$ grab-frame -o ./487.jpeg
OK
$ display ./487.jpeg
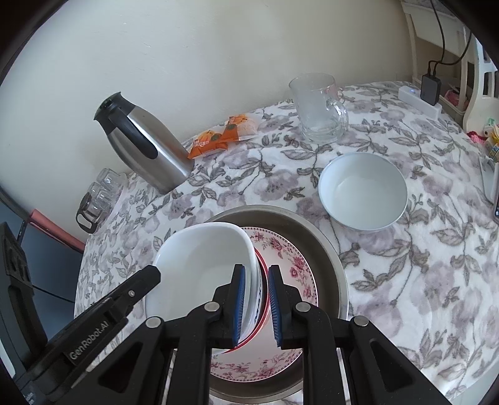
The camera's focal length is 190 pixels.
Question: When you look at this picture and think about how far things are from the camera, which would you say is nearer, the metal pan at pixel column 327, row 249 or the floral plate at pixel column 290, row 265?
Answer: Looking at the metal pan at pixel column 327, row 249 and the floral plate at pixel column 290, row 265, what sits nearer the lens is the metal pan.

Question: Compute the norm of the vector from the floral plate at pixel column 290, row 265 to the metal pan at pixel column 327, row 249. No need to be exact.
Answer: A string stretched from the floral plate at pixel column 290, row 265 to the metal pan at pixel column 327, row 249 would measure 5cm.

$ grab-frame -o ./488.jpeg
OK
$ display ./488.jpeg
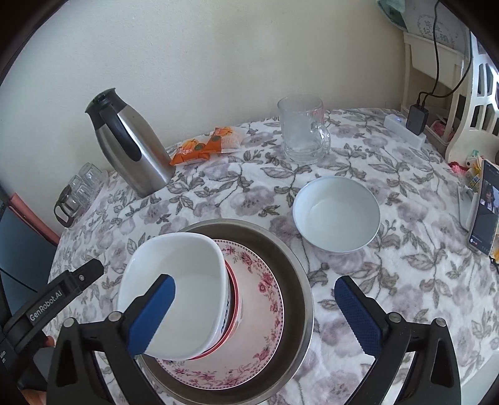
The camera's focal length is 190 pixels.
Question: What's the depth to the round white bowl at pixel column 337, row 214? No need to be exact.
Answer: The camera sees the round white bowl at pixel column 337, row 214 at a depth of 25cm.

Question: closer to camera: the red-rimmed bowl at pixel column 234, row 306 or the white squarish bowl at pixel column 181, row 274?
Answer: Between the red-rimmed bowl at pixel column 234, row 306 and the white squarish bowl at pixel column 181, row 274, the one that comes first in depth is the red-rimmed bowl.

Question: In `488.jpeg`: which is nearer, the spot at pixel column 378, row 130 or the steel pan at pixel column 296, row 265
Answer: Of the two, the spot at pixel column 378, row 130 and the steel pan at pixel column 296, row 265, the one nearest the camera is the steel pan at pixel column 296, row 265.

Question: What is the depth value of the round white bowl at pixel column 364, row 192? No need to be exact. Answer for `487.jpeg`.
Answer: The round white bowl at pixel column 364, row 192 lies at roughly 23cm from the camera.

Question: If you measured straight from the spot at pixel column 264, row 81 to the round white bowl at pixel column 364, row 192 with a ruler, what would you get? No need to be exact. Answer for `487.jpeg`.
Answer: The spot at pixel column 264, row 81 and the round white bowl at pixel column 364, row 192 sit about 42cm from each other.

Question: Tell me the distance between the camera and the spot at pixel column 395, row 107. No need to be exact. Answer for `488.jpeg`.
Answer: The z-distance from the camera to the spot at pixel column 395, row 107 is 44cm.

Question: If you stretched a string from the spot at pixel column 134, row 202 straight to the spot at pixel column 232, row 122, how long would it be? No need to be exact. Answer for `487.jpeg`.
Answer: The straight-line distance between the spot at pixel column 134, row 202 and the spot at pixel column 232, row 122 is 38cm.

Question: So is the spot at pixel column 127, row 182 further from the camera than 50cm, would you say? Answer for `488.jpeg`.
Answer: No

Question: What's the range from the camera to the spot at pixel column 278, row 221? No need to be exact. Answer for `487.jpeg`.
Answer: In camera coordinates, the spot at pixel column 278, row 221 has a depth of 22cm.

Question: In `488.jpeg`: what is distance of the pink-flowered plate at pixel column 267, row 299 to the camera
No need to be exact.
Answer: The pink-flowered plate at pixel column 267, row 299 sits 20cm from the camera.

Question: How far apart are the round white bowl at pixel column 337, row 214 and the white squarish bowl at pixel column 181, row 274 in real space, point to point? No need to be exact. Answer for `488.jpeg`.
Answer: Between the round white bowl at pixel column 337, row 214 and the white squarish bowl at pixel column 181, row 274, the distance is 21cm.

